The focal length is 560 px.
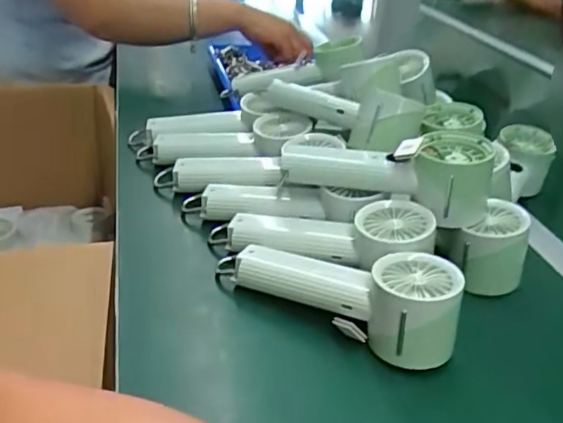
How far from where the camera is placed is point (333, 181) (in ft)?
1.583

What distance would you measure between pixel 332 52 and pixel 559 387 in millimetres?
470

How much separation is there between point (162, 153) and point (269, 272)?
23.0 cm

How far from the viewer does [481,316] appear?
45.9 cm

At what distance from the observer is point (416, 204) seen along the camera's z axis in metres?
0.455

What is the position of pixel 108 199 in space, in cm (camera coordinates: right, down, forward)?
(-30.4, -2.1, 97.5)

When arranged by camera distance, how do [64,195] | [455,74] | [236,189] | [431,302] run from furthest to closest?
[455,74]
[64,195]
[236,189]
[431,302]

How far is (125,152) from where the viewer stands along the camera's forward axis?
64.0cm

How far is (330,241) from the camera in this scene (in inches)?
18.07

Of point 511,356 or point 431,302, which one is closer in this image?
point 431,302

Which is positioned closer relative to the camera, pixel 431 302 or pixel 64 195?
pixel 431 302

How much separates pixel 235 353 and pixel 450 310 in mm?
153

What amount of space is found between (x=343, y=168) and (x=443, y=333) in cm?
16.5

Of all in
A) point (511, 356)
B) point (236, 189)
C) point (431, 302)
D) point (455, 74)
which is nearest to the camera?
point (431, 302)

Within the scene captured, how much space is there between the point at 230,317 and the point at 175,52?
539 millimetres

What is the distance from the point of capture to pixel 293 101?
59.5cm

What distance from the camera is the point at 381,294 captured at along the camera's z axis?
379mm

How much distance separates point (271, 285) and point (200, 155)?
213mm

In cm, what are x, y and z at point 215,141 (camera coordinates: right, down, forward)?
(-7.1, -7.5, 60.0)

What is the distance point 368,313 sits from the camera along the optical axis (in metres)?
0.399

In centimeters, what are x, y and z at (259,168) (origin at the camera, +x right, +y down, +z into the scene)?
(-2.2, -4.3, 55.0)

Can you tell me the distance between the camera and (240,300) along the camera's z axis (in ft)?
1.469

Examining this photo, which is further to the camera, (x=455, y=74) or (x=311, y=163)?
(x=455, y=74)
